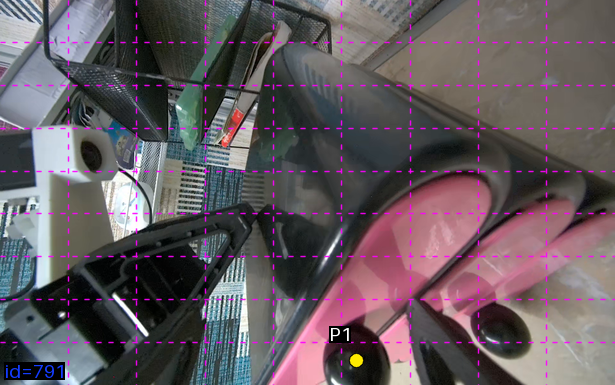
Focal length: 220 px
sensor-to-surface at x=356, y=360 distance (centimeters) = 9.5
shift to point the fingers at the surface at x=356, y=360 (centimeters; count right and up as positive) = [+2.3, -1.7]
